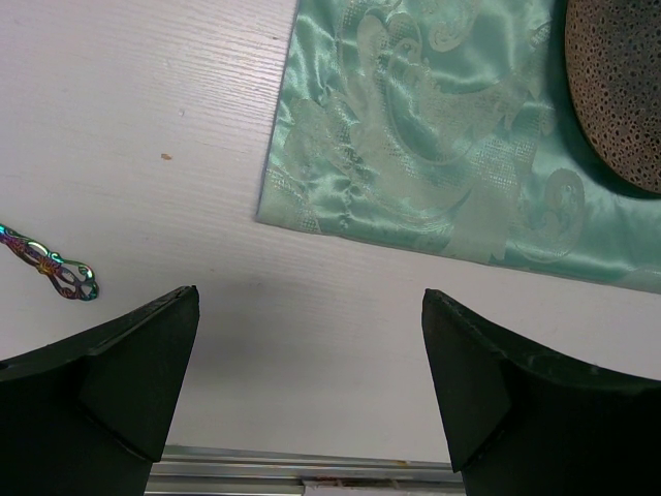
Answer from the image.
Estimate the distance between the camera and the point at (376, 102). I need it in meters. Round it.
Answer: roughly 0.27 meters
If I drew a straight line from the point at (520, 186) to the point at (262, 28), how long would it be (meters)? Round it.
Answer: roughly 0.21 meters
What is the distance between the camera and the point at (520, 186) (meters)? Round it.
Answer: roughly 0.30 meters
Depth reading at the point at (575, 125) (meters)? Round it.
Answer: roughly 0.30 meters
